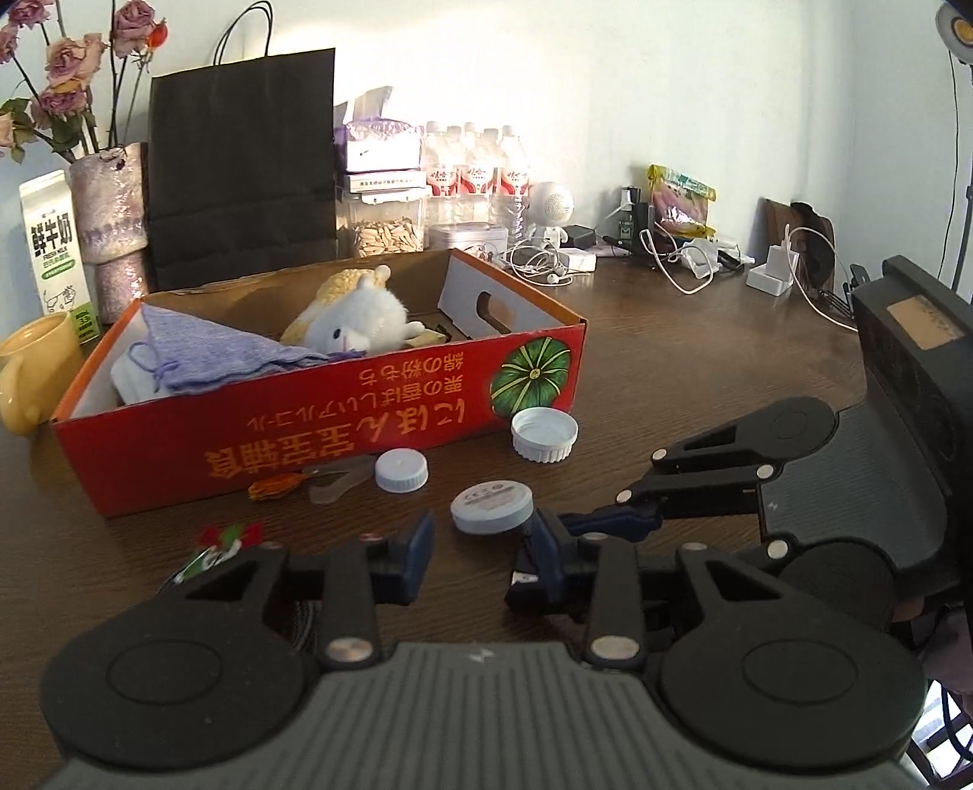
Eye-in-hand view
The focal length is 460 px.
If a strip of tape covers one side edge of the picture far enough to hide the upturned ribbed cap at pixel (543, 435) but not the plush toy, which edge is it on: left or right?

right

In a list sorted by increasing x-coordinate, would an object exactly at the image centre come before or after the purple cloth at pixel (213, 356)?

after

